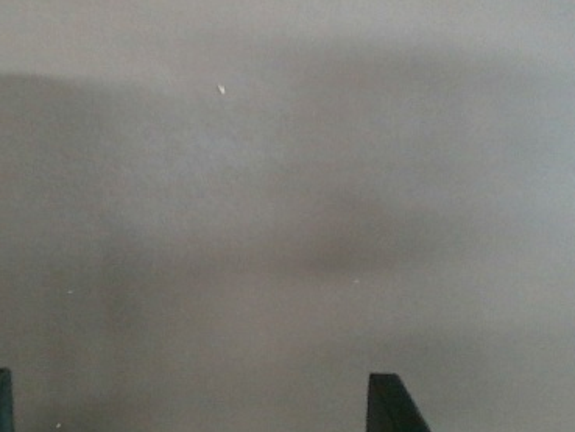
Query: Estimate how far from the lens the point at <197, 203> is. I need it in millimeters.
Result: 391 millimeters, roughly.
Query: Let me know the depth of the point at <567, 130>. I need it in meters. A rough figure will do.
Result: Roughly 0.50 meters from the viewpoint.
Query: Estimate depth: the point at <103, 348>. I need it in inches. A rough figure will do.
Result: It's roughly 14 inches from the lens.
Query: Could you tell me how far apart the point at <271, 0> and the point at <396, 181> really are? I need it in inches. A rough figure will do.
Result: My estimate is 6 inches.
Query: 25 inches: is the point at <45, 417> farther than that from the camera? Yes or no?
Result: No.
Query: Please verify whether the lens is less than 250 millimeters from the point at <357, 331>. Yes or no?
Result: No.
